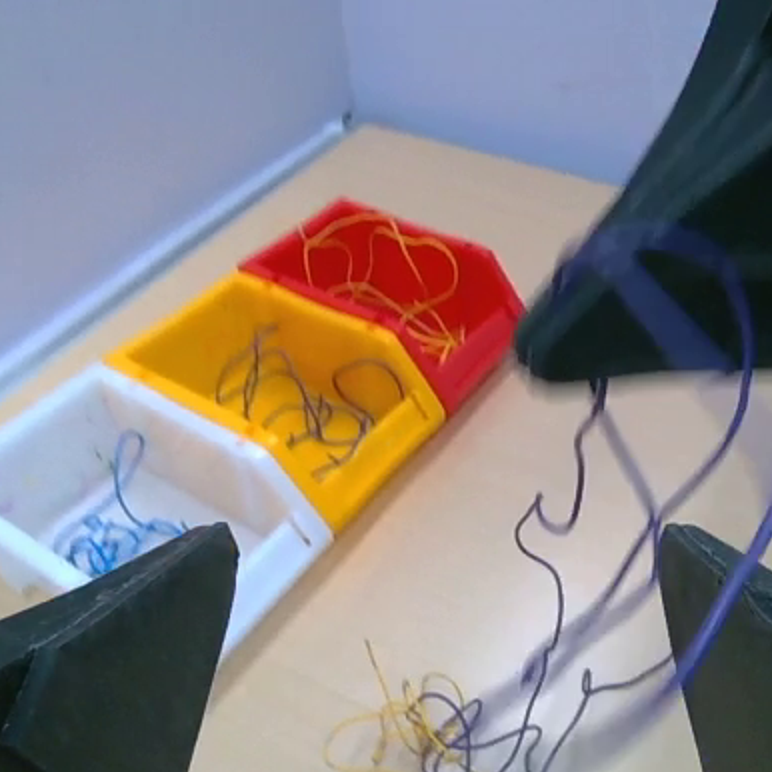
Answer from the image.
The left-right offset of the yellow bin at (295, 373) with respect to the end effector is 124 mm left.
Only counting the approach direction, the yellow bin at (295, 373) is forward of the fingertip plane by 322 mm.
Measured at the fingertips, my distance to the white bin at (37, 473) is 406 mm.
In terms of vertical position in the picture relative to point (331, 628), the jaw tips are further up.
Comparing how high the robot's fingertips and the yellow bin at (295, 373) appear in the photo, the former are lower.
